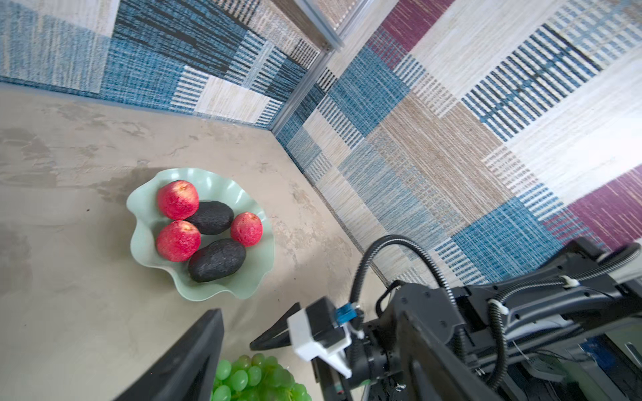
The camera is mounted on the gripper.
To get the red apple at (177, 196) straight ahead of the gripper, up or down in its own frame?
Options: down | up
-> down
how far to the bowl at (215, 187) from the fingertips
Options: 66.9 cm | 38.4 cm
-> 38.4 cm
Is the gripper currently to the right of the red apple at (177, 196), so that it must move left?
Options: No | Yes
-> Yes
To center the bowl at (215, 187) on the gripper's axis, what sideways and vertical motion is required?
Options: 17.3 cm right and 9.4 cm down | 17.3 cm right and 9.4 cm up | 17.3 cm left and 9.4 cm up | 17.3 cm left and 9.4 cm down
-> 17.3 cm left and 9.4 cm down
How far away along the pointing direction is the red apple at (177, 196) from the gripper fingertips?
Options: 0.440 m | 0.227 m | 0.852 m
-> 0.227 m
